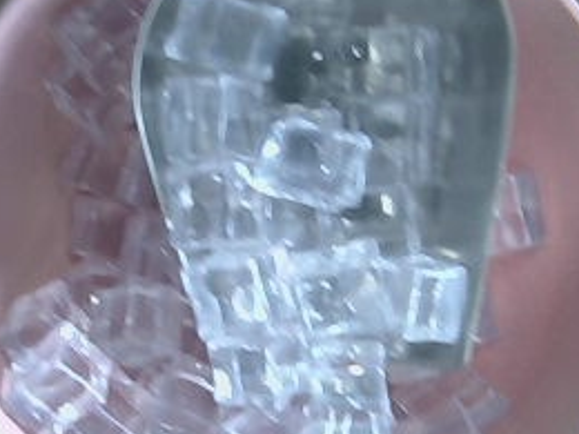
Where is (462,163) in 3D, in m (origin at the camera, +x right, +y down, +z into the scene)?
(0.043, -0.013, 0.267)

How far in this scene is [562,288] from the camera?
29.8 cm

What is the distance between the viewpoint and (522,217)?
302 millimetres

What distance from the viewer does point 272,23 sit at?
25.6 centimetres

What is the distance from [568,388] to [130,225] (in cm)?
12.5

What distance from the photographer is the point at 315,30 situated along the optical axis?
259mm

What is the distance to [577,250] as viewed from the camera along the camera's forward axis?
0.297 meters

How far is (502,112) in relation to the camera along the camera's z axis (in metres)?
0.264

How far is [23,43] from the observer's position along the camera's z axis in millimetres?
268

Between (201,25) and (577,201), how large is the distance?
11.7 cm

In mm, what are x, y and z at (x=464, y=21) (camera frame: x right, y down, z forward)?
(42, -48, 262)

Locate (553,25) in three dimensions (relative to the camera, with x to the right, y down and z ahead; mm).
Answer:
(69, -51, 287)

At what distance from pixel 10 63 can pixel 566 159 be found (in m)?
0.153

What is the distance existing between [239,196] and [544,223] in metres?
0.093

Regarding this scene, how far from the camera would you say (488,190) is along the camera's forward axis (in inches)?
10.54

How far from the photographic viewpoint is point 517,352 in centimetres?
30.0
